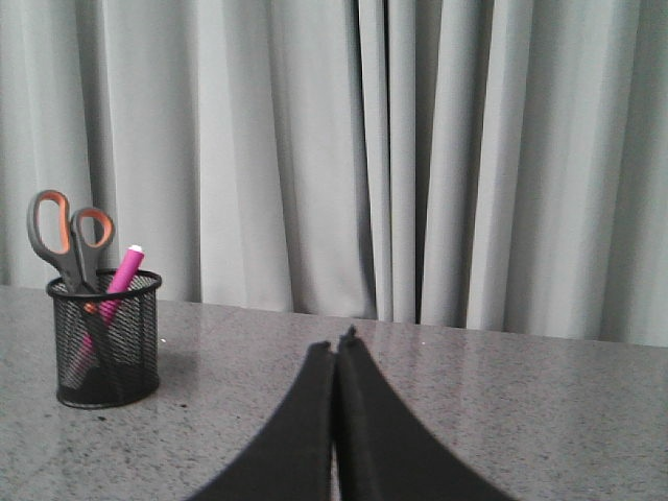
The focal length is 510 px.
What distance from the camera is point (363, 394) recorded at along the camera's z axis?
0.286ft

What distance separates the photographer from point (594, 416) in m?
0.43

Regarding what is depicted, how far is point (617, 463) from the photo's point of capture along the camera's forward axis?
0.36m

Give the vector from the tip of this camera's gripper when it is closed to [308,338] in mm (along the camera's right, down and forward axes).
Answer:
(-34, 82, 469)

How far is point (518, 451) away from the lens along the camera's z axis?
37.7 centimetres

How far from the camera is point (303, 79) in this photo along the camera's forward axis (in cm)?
67.6

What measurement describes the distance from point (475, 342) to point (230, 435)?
12.77 inches

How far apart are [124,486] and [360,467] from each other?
0.31 metres

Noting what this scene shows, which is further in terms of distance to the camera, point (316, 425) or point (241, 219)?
point (241, 219)

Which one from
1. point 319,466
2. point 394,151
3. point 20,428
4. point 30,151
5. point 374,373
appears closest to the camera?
point 319,466

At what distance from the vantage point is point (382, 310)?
676mm

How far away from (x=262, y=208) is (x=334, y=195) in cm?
9.7

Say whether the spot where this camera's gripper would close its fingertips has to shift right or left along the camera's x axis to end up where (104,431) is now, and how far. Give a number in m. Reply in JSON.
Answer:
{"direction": "left", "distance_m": 0.172}

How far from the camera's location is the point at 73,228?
1.506 ft

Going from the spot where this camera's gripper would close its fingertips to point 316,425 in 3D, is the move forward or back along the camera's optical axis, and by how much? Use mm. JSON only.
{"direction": "back", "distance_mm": 39}

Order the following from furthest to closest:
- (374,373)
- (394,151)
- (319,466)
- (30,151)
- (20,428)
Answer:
(30,151)
(394,151)
(20,428)
(374,373)
(319,466)

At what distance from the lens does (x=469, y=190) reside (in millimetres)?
665

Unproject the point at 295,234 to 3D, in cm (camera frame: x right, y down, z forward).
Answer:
(-5.8, -0.7, 70.5)

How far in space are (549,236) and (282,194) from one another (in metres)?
0.35

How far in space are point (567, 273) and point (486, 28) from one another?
1.037 ft

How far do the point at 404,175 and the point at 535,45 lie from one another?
0.713 ft

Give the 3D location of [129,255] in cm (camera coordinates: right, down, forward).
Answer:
(-19.0, 1.4, 46.9)

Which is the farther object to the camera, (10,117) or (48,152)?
(10,117)

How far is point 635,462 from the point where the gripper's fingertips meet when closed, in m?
0.35

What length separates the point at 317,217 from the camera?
695 millimetres

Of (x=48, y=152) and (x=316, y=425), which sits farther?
(x=48, y=152)

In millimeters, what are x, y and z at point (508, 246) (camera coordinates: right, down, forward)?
(217, 9, 650)
